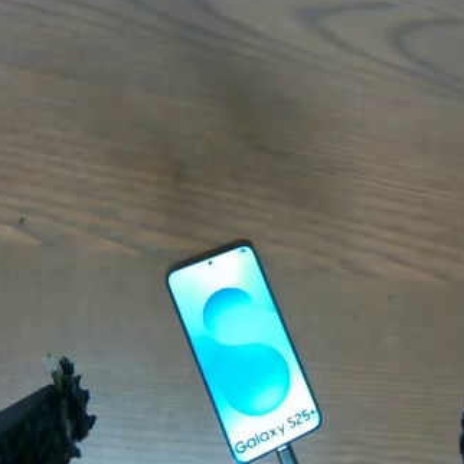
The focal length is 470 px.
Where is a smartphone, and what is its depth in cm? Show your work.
Location: (251, 369)
Edges: (206, 253), (280, 445)
Size in the image = √((280 − 206)² + (445 − 253)²) = 206 px
True size ≈ 16.2 cm
Distance = focal length × true size / size in the image = 470 × 16.2 / 206 = 37.0 cm
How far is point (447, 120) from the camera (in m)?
0.468
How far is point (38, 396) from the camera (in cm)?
8.6
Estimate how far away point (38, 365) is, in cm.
34.0
